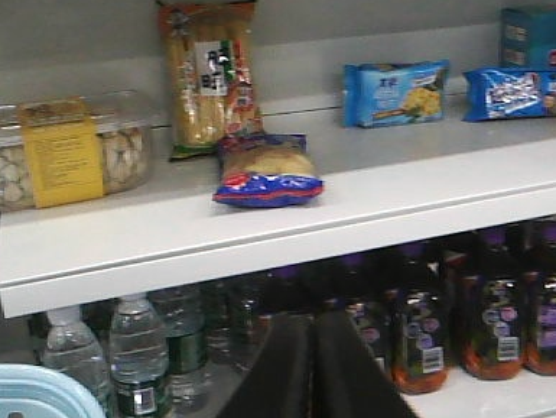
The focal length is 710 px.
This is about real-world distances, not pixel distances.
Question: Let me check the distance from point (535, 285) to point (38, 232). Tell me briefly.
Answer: I get 60.9 cm.

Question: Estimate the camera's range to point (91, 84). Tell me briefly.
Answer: Maybe 95.8 cm.

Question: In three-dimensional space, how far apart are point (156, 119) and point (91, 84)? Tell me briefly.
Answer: Just about 20.3 cm.

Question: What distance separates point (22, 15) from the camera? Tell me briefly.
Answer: It's 90.3 cm away.

